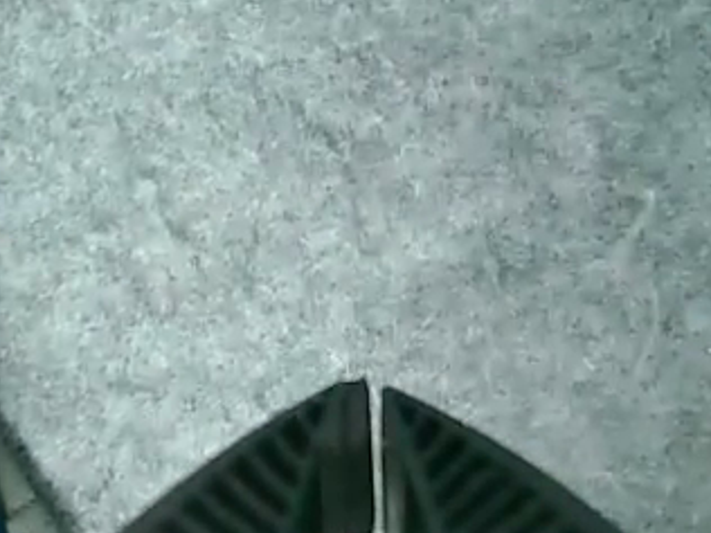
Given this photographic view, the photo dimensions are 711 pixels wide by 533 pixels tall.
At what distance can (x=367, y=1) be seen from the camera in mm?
219

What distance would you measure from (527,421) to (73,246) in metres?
0.11

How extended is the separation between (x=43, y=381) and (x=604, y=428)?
0.13m

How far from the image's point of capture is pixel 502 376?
0.24 metres

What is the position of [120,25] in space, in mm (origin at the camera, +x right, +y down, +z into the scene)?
(-51, -53, 226)

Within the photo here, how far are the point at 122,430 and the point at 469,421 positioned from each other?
0.08m

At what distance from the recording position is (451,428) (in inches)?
4.78

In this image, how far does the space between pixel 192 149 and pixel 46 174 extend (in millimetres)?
34

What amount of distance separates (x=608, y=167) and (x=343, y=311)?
69 mm

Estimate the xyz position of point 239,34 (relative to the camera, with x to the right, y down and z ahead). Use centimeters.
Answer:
(-2.5, -5.1, 22.3)

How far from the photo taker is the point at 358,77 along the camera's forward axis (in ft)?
0.73

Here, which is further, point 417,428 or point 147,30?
point 147,30

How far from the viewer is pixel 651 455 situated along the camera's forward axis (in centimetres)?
23.9

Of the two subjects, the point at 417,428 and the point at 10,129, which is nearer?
the point at 417,428

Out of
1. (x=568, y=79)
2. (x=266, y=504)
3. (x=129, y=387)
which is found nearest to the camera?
(x=266, y=504)

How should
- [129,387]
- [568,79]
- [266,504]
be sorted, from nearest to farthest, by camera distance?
[266,504] → [568,79] → [129,387]

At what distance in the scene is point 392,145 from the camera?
0.23 meters

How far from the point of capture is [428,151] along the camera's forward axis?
22.5cm

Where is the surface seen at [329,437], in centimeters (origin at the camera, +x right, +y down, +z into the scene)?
(-0.3, 2.0, 12.0)

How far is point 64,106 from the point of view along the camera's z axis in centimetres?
23.1

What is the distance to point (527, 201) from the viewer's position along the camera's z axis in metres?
0.23

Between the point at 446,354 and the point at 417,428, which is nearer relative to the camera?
the point at 417,428

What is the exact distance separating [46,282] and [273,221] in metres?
0.06
